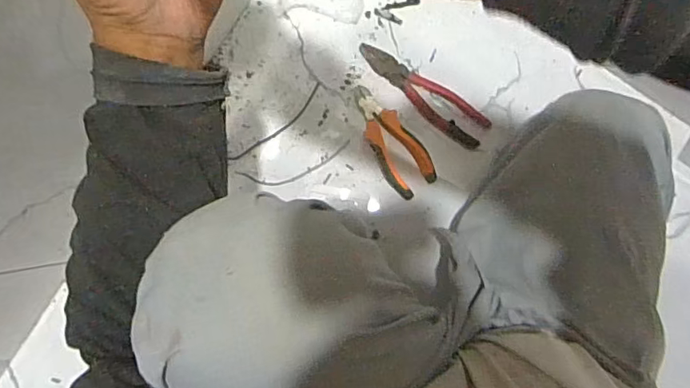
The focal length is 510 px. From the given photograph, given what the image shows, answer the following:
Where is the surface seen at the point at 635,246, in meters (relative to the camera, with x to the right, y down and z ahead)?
(0.307, 0.055, 0.509)

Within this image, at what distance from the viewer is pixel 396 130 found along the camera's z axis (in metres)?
0.665

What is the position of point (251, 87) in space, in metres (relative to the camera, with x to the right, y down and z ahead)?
(-0.118, -0.137, 0.686)

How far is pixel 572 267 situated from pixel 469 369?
21.2 cm

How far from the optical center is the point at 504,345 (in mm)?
430

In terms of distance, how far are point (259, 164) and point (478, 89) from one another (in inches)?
12.10

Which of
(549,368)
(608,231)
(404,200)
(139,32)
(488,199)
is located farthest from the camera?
(404,200)

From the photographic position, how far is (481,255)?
0.578 meters

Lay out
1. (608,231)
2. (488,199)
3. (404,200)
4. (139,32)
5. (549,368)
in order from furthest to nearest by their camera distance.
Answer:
(404,200), (488,199), (608,231), (549,368), (139,32)

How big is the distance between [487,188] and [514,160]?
0.046 metres

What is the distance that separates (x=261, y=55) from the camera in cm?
69.0

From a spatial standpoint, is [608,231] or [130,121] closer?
[130,121]

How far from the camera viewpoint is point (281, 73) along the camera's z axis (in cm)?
68.9

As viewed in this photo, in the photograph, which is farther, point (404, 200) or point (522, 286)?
point (404, 200)

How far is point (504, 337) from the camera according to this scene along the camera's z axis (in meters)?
0.457

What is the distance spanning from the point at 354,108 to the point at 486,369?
15.74 inches

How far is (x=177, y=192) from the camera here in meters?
0.346

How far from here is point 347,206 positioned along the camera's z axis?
2.219 ft

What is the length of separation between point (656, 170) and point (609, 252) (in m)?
0.108

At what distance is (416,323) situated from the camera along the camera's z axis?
0.368m

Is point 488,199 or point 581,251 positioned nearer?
point 581,251

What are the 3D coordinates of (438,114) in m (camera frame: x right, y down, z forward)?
(0.124, -0.103, 0.665)

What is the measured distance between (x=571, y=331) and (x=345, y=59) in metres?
0.434
